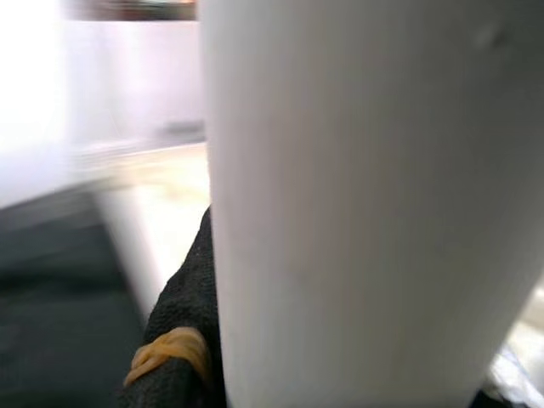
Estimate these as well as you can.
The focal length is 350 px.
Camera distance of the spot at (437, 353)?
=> 2.5 inches
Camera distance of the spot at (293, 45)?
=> 1.8 inches
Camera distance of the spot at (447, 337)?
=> 2.4 inches
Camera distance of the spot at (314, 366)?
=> 2.6 inches
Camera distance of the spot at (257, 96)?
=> 1.9 inches
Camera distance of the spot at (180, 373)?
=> 2.4 inches
